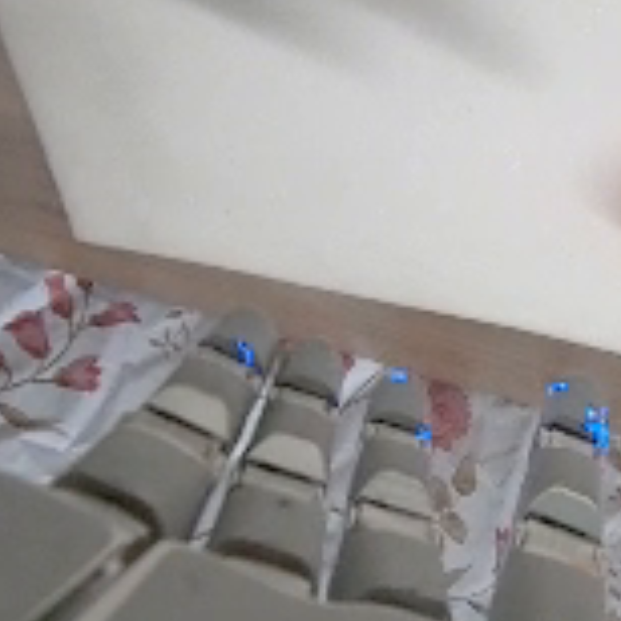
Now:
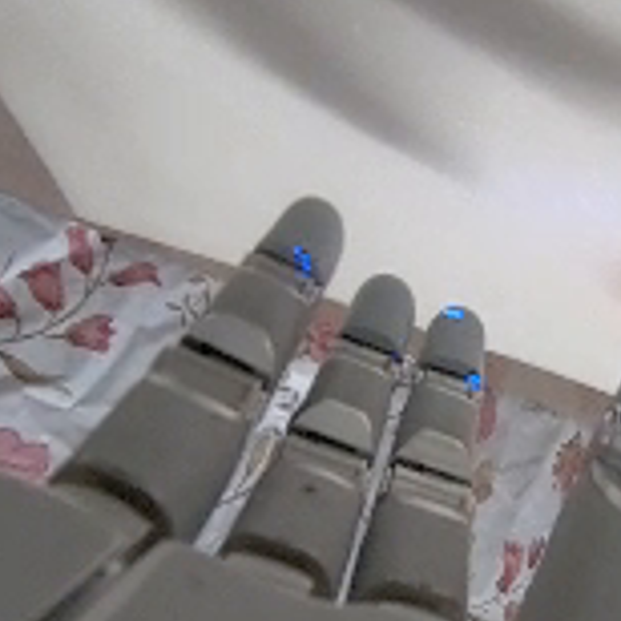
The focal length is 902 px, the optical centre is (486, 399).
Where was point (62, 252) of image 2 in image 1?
[43, 300]
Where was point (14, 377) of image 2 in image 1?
[9, 424]
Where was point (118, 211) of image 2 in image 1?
[118, 215]
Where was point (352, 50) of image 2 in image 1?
out of view
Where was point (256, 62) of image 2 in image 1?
[284, 6]
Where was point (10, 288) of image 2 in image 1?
out of view
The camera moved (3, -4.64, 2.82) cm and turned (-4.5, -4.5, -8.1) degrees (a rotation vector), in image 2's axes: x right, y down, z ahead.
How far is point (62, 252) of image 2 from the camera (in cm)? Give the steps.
Same point in image 1: (43, 300)
Lens distortion: small, but non-square pixels can throw off triangulation
Estimated depth ~ 45.6 cm
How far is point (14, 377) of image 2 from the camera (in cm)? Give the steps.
Same point in image 1: (9, 424)
Lens distortion: small
Corrected for the turn = (9, 424) rotated by (4.5, 4.5, 8.1) degrees = (101, 293)
Parallax in x = 101 - 14 = 87 px
Pixels from centre = 101 - 486 = -385 px
Depth = (focal length * move right - pixels from centre * move ahead) / parallax = (902 * 3 - (-385) * 2.82) / 87 = (2706 - (-1085.7)) / 87 = 3791.7 / 87 = 43.6 cm
